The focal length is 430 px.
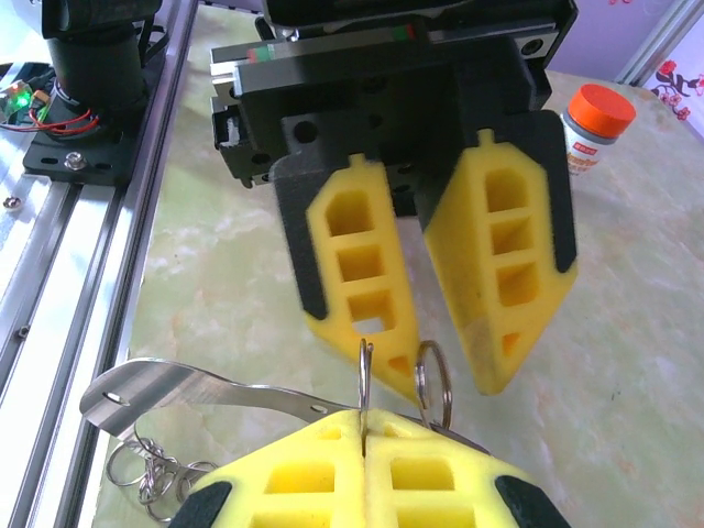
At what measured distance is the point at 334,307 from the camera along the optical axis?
0.10 meters

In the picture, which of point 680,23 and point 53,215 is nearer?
point 53,215

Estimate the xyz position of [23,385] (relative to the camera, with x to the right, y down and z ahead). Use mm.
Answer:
(-178, 65, 227)

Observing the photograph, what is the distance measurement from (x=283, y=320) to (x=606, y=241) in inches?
13.12

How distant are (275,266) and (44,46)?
0.33 metres

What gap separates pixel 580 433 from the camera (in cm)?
28.7

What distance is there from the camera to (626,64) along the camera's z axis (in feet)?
2.46

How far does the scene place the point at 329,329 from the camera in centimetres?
10.3

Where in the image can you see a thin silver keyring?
(363, 374)

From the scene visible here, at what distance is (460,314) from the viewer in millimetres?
130

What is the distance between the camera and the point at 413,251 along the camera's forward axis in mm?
352

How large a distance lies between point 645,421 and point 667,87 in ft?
2.14

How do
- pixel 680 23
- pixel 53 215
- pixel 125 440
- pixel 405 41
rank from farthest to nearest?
pixel 680 23 → pixel 53 215 → pixel 125 440 → pixel 405 41

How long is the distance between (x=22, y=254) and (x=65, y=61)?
0.15 meters

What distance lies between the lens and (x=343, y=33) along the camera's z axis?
109 mm

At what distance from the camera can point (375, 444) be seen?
74 millimetres

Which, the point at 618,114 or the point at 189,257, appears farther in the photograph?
the point at 618,114

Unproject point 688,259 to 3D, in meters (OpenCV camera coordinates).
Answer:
(0.344, -0.006, 0.437)
